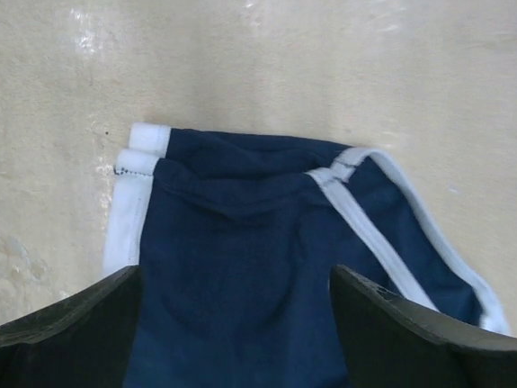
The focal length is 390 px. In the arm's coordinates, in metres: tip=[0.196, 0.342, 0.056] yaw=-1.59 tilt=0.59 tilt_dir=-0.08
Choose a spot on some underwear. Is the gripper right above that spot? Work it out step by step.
Underwear: at (246, 210)
Spot straight below the gripper: (232, 239)
Gap right in the picture ≈ 0.007 m
Gap up in the picture ≈ 0.015 m
Picture right, in the arm's axes = (cos(yaw), sin(yaw)) = (cos(-1.59), sin(-1.59)) = (-0.019, -1.000)
Picture up, in the arm's axes = (-sin(yaw), cos(yaw)) = (1.000, -0.019)
Move = gap right × picture right + gap up × picture up = 0.007 × (-0.019, -1.000) + 0.015 × (1.000, -0.019) = (0.015, -0.007) m
Goal = tip + move = (0.196, 0.342) + (0.015, -0.007) = (0.211, 0.335) m
Length of the move = √(0.015² + (-0.007)²) = 0.017 m
Lined up (within 0.02 m)? 0.017 < 0.02, so yes
